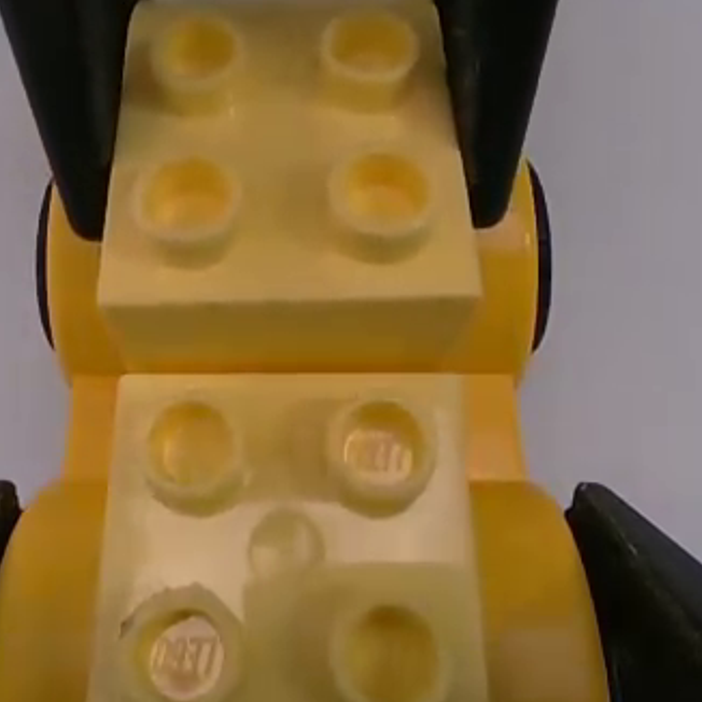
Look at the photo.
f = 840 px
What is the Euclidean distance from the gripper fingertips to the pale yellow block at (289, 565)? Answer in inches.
I estimate 1.0in.

